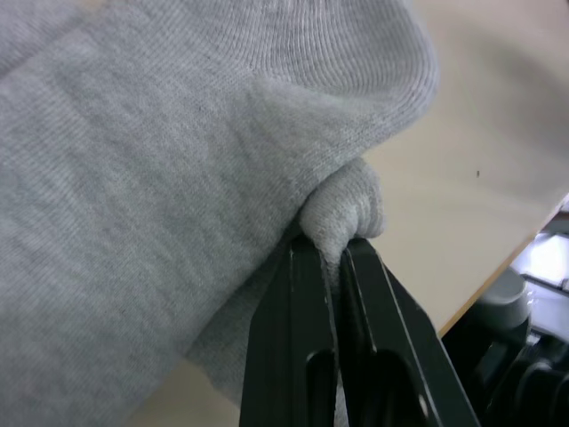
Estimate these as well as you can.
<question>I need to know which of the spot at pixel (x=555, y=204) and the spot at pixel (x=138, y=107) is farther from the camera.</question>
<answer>The spot at pixel (x=555, y=204)</answer>
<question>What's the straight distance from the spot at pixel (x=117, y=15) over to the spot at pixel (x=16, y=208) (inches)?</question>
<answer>1.9 inches</answer>
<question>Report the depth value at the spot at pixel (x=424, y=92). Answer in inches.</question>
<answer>3.3 inches</answer>
